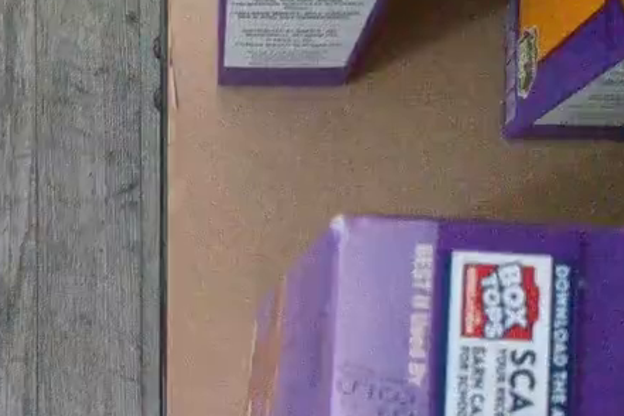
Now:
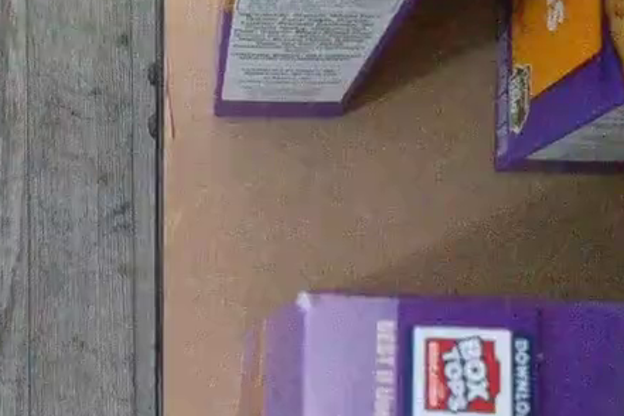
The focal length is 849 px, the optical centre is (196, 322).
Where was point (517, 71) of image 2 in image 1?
[524, 35]
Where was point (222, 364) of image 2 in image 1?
[226, 336]
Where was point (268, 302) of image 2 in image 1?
[272, 273]
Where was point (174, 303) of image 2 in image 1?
[178, 275]
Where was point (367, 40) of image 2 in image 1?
out of view
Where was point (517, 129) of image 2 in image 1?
[524, 94]
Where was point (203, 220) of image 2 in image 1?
[207, 190]
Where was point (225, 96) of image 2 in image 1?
[228, 63]
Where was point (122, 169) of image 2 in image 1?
[130, 146]
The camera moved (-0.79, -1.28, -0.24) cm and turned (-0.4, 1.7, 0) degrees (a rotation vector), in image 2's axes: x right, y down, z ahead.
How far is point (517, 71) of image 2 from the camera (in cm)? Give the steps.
Same point in image 1: (524, 35)
Lens distortion: small
Corrected for the turn = (524, 35) rotated by (0.4, -1.7, 0) degrees = (496, 32)
Disparity in y = 32 - 71 = -39 px
Pixels from centre = 32 - 322 = -290 px
Depth = (focal length × move down - pixels from centre × move ahead) / disparity = (849 × (-1.28) - (-290) × (-0.24)) / (-39) = (-1086.72 - 69.6) / (-39) = -1156.32 / (-39) = 29.6 cm
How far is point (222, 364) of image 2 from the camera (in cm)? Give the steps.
Same point in image 1: (226, 336)
Lens distortion: small
Corrected for the turn = (226, 336) rotated by (0.4, -1.7, 0) degrees = (201, 330)
Disparity in y = 330 - 364 = -34 px
Pixels from centre = 330 - 322 = 8 px
Depth = (focal length × move down - pixels from centre × move ahead) / disparity = (849 × (-1.28) - 8 × (-0.24)) / (-34) = (-1086.72 - (-1.92)) / (-34) = -1084.8 / (-34) = 31.9 cm
